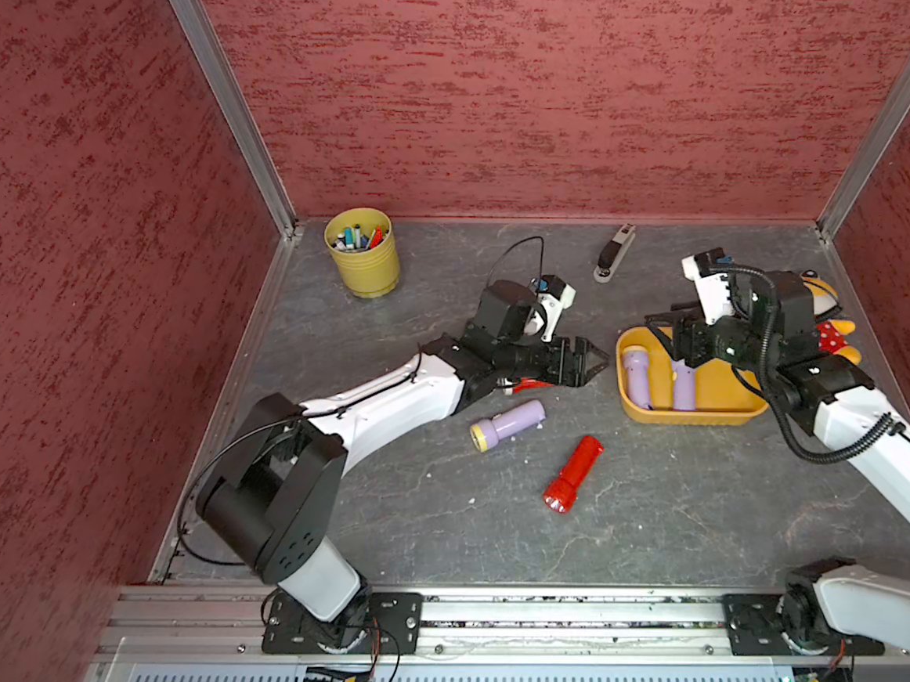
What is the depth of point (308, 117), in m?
1.065
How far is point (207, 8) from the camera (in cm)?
90.9
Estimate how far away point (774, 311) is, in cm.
60.7
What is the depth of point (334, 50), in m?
0.962
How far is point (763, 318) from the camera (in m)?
0.620
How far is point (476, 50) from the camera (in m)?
0.955
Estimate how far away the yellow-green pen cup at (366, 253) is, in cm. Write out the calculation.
Opposite edges: (338, 267), (394, 239)
Real size ~ 11.1 cm
Apparent size = sqrt((394 - 338)**2 + (267 - 239)**2) = 63 px
Focal length ~ 570 px
Distance from the camera = focal length * real size / apparent size = 570 * 11.1 / 63 = 100.4 cm
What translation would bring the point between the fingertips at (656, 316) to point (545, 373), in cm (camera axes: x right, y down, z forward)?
-16.1, 7.3, -4.8
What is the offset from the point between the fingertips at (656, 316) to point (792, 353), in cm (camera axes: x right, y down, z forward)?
10.9, 2.7, -19.1
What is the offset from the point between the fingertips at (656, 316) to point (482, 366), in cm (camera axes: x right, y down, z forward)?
-23.7, 4.5, -16.7
